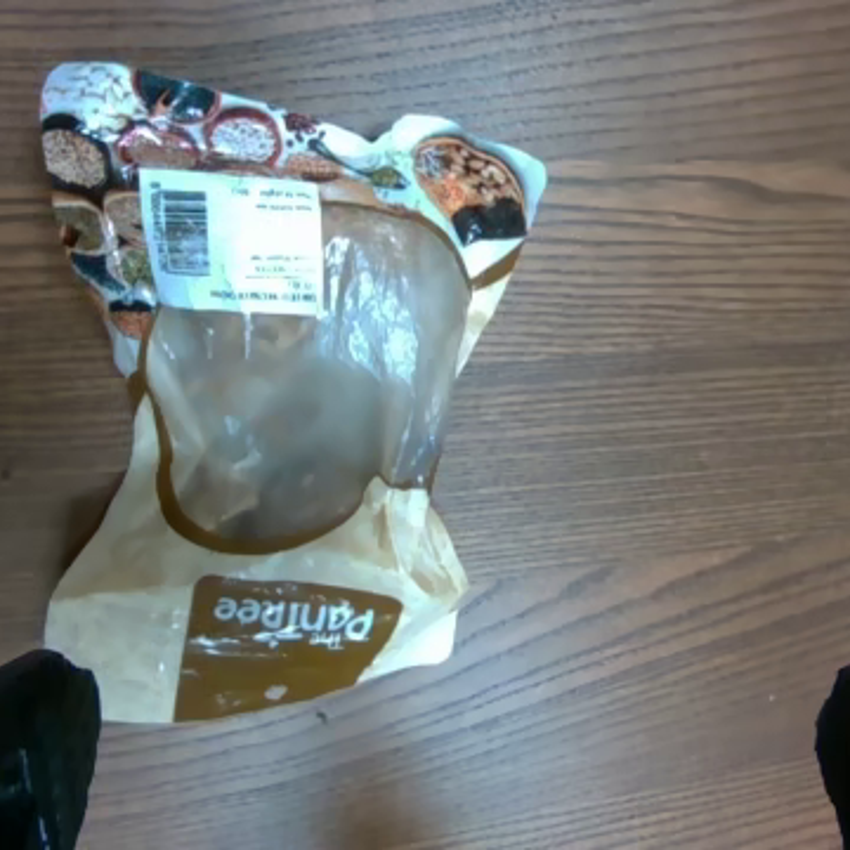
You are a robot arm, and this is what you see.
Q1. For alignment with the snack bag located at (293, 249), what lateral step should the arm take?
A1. Left: 1.8 inches.

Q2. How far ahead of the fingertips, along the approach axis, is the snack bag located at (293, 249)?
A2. 5.8 inches.

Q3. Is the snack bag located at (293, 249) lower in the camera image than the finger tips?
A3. No.

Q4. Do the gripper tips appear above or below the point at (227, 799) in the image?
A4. Above.

